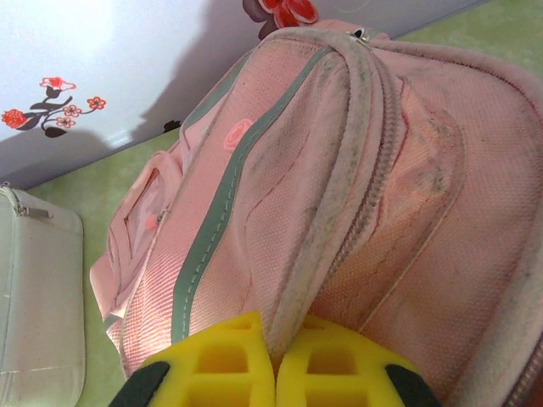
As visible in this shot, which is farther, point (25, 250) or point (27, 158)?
point (27, 158)

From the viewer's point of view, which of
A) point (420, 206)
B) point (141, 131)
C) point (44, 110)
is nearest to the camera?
point (420, 206)

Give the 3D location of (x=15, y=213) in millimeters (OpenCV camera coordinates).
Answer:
(-274, 11, 354)

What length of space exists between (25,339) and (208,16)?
0.37 meters

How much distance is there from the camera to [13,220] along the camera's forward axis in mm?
350

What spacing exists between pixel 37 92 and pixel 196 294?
0.38 metres

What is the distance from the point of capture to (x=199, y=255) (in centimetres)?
11.7

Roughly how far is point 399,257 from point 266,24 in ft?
1.17

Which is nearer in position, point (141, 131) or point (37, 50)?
point (37, 50)

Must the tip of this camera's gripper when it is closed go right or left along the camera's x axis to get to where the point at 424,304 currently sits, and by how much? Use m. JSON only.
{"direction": "right", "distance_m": 0.040}

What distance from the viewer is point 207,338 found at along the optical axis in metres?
0.07

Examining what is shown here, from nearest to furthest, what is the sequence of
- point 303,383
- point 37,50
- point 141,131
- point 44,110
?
point 303,383
point 37,50
point 44,110
point 141,131

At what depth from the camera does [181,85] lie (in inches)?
16.24

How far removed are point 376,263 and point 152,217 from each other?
0.29 m

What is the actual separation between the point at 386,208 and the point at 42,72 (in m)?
0.40

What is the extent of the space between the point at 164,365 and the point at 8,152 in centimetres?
49.6

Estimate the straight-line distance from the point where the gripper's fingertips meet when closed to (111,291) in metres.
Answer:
0.30

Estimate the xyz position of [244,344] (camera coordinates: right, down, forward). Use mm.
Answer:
(-6, 30, 71)

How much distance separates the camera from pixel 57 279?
0.37 m

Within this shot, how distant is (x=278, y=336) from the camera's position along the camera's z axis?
0.239 feet

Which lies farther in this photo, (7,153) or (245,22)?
(7,153)

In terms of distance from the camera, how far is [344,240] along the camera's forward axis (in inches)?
3.19

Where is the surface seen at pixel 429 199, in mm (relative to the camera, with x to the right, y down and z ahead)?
(43, -1, 91)

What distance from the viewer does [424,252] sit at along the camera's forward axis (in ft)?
0.30

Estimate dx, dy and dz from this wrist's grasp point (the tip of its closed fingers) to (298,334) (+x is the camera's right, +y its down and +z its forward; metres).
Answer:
(0.005, 0.000, -0.020)

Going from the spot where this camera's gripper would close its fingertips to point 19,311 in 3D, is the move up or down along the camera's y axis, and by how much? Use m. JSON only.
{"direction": "down", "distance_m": 0.075}

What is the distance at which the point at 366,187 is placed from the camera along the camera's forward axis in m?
0.08
